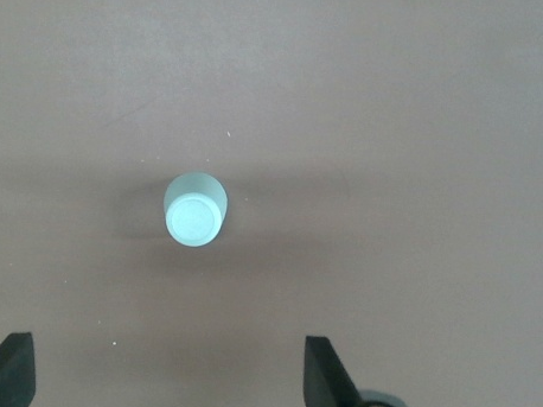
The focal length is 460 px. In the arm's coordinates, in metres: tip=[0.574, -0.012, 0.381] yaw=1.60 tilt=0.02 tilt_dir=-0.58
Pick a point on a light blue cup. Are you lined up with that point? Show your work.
Light blue cup: pixel (195, 196)
Spot straight below the gripper: (194, 199)
Gap right in the image ≈ 0.001 m
Gap up in the image ≈ 0.003 m
Image right, in the arm's axes = (cos(yaw), sin(yaw)) = (cos(1.60), sin(1.60)) = (-0.029, 1.000)
Image up, in the arm's axes = (-sin(yaw), cos(yaw)) = (-1.000, -0.029)
Move = gap right · image right + gap up · image up = 0.001 · (-0.029, 1.000) + 0.003 · (-1.000, -0.029) = (-0.003, 0.001) m
New position = tip + move = (0.574, -0.012) + (-0.003, 0.001) = (0.571, -0.011) m
Distance to move = √((-0.003)² + 0.001²) = 0.003 m
Lined up (within 0.02 m)? 0.003 < 0.02, so yes
